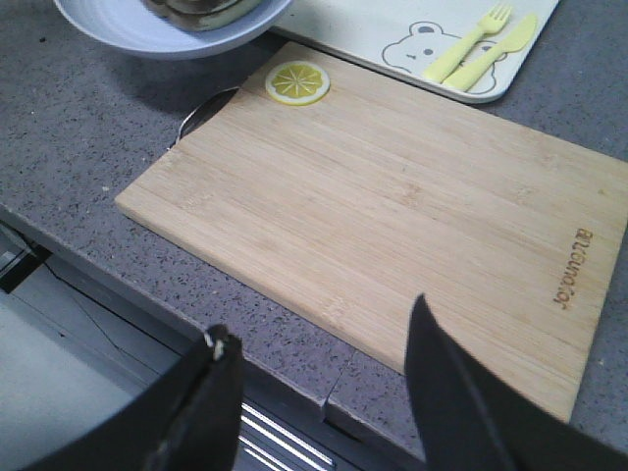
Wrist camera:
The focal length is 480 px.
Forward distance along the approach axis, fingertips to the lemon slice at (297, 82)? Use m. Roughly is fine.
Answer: 0.35 metres
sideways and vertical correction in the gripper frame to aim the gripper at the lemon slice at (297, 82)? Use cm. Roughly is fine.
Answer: left 2 centimetres and up 4 centimetres
